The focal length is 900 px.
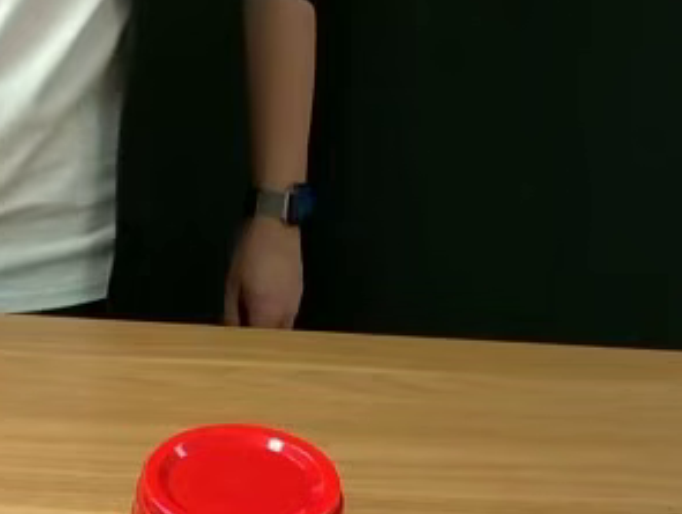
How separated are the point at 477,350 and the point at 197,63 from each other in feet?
0.96

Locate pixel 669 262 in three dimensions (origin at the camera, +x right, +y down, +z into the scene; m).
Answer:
(0.342, 0.006, 1.005)

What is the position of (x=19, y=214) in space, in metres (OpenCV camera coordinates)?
(-0.247, -0.033, 0.667)

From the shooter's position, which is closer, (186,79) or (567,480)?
(567,480)

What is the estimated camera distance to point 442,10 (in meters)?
0.86

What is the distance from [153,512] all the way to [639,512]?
0.33m

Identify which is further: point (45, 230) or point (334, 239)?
point (334, 239)

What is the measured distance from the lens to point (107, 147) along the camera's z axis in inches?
26.73

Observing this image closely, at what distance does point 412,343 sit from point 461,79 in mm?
335

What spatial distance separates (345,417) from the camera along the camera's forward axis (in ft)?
1.78

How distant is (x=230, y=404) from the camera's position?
0.54m

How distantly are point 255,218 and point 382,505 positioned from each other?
1.159 feet

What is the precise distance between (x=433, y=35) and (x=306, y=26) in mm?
164

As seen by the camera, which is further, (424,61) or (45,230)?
(424,61)

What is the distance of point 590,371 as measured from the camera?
640 millimetres

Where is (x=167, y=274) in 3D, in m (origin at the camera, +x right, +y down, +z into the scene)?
(-0.140, 0.014, 0.712)

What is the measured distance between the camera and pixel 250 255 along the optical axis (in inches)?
30.10

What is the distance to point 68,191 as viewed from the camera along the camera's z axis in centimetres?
67.3

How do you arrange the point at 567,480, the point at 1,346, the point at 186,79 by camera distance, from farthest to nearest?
the point at 186,79 → the point at 1,346 → the point at 567,480

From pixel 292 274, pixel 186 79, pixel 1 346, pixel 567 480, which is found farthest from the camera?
pixel 292 274

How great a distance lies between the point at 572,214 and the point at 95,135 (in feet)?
1.69

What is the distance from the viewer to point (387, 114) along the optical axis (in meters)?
0.88

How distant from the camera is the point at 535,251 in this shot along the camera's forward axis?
3.176 ft
